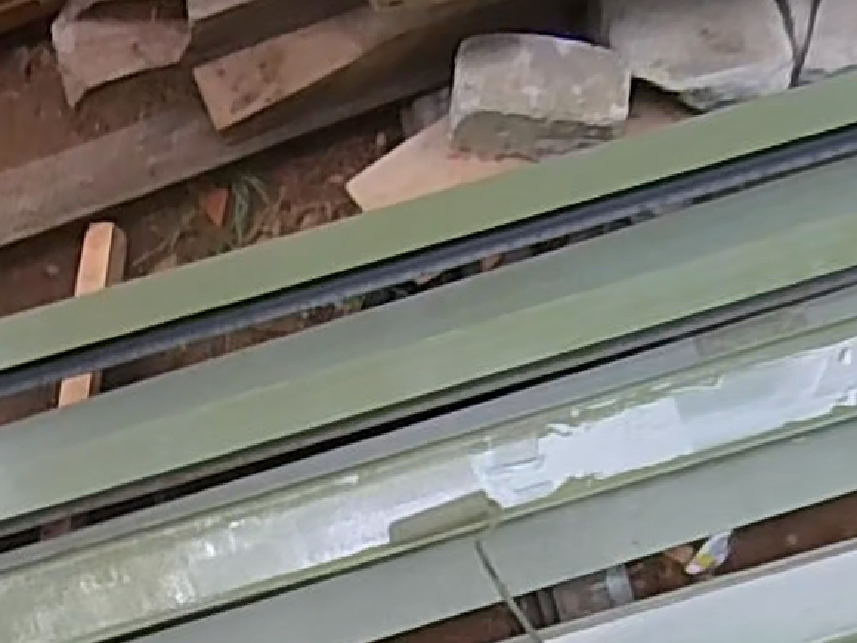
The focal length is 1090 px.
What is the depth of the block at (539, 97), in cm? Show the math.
Edge pixels: (450, 97), (630, 97)
True size ≈ 21.0 cm
Size in the image = 630 − 450 = 180 px
Distance from the camera = focal length × true size ÷ size in the image = 1090 × 21.0 ÷ 180 = 127.2 cm
